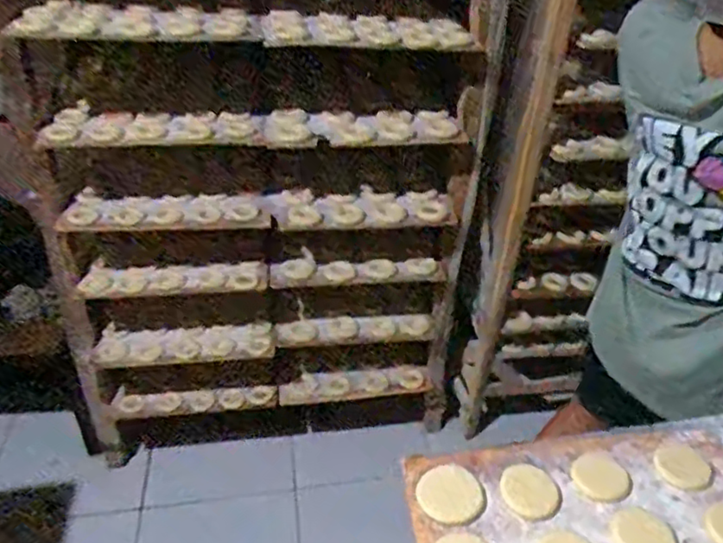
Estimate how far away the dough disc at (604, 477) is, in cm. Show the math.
Endpoints: (571, 476), (629, 476)
True span ≈ 6.8 cm
Apparent span = 629 - 571 = 58 px
Focal length ≈ 640 px
Distance = focal length × true span / apparent span = 640 × 6.8 / 58 = 75.0 cm
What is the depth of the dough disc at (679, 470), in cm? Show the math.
Endpoints: (655, 466), (711, 466)
True span ≈ 6.7 cm
Apparent span = 711 - 655 = 56 px
Distance = focal length × true span / apparent span = 640 × 6.7 / 56 = 76.6 cm
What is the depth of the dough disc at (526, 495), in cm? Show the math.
Endpoints: (500, 491), (560, 492)
True span ≈ 6.7 cm
Apparent span = √((560 - 500)² + (492 - 491)²) = 60 px
Distance = focal length × true span / apparent span = 640 × 6.7 / 60 = 71.5 cm
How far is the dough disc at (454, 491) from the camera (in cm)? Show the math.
Endpoints: (414, 494), (485, 494)
True span ≈ 7.7 cm
Apparent span = 485 - 414 = 71 px
Distance = focal length × true span / apparent span = 640 × 7.7 / 71 = 69.4 cm
